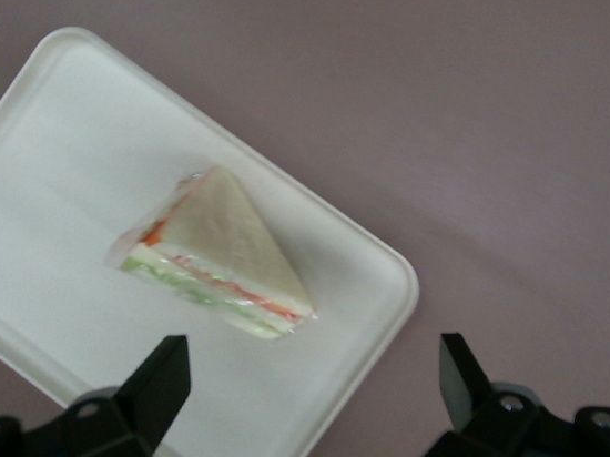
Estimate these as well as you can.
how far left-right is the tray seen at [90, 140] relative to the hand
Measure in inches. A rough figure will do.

8 in left

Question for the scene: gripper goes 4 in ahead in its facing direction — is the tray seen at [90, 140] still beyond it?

yes

